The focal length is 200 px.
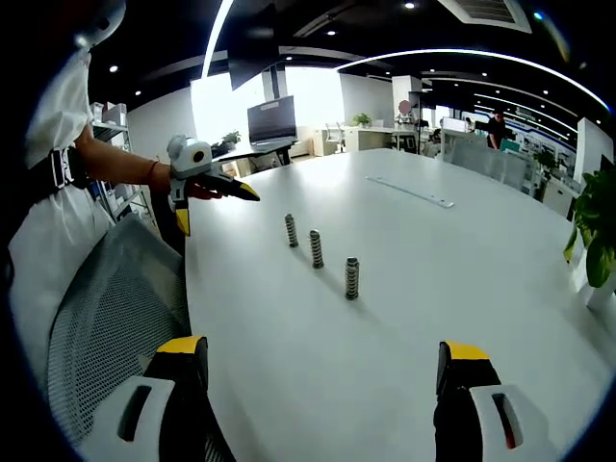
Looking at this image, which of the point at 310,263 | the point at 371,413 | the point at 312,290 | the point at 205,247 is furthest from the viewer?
the point at 205,247

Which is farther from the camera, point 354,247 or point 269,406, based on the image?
point 354,247

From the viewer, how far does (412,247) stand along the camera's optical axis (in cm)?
31.5

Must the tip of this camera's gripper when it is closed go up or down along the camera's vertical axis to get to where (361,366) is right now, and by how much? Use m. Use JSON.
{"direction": "down", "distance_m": 0.055}

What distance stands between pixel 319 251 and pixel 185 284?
0.862 feet

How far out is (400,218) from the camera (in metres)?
0.40

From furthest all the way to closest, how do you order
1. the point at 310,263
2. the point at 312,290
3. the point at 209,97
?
the point at 209,97, the point at 310,263, the point at 312,290

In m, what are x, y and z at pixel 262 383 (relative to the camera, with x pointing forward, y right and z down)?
(0.163, -0.054, 0.134)

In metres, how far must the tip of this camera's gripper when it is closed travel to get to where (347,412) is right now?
0.09

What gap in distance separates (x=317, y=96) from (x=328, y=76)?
75.3 cm

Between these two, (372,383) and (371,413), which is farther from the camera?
(372,383)

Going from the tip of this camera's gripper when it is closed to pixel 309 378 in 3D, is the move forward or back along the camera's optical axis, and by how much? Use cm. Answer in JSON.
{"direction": "forward", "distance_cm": 4.2}

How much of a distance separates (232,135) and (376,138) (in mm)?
2800

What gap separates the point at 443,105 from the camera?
6.232 ft

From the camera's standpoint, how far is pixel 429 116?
391.3cm

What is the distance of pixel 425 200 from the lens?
0.47 meters

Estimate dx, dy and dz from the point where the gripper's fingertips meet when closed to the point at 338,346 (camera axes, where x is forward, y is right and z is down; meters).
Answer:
(0.069, 0.018, 0.042)

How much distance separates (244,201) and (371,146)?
392.2cm

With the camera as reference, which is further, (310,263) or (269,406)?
(310,263)

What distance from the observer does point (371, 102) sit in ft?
15.27

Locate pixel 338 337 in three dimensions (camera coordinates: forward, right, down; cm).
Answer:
(20.4, 2.3, 9.7)

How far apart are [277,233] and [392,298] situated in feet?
0.81

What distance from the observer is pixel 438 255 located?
29.2 cm

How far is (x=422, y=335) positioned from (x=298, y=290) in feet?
0.54

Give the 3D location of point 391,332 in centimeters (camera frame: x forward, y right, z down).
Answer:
(19.9, 8.1, 9.3)

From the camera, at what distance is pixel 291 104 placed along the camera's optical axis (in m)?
0.82

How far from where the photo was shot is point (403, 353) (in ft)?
0.58
